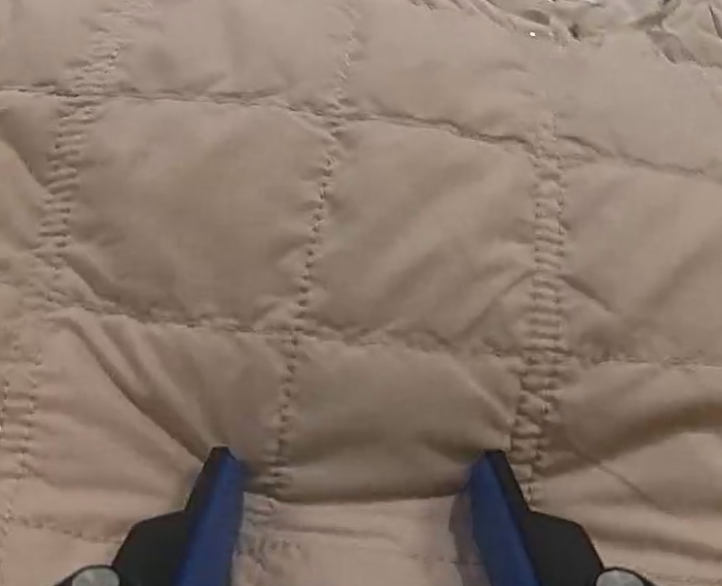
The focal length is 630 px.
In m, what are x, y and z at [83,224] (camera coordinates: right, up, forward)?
(-0.066, 0.017, 0.139)

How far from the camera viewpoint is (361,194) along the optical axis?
14.6 cm

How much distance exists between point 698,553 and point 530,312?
0.070m

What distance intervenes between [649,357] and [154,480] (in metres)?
0.114

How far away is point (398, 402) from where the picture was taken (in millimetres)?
128

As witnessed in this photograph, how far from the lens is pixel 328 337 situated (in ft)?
0.433

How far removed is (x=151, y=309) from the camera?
0.134 metres

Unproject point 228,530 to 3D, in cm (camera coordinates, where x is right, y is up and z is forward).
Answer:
(-2.3, -4.2, 10.4)

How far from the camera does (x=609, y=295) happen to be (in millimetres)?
142

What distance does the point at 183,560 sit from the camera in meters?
0.084

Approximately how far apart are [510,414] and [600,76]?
0.414 feet

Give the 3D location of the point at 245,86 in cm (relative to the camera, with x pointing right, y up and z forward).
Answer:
(-3.0, 5.4, 15.7)

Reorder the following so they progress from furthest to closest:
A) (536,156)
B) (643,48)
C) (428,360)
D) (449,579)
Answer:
(643,48) > (536,156) > (428,360) > (449,579)

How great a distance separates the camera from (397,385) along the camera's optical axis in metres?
0.129

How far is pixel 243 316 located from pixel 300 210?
1.11 inches

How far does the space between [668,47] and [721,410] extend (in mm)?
168

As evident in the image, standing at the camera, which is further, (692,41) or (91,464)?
(692,41)

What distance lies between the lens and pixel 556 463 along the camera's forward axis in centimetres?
12.9

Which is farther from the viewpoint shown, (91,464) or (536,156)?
(536,156)

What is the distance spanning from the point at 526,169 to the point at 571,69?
6.0 cm

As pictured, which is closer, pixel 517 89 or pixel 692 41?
pixel 517 89

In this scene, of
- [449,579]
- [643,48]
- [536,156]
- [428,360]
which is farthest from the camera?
[643,48]

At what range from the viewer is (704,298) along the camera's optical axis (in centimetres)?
14.7
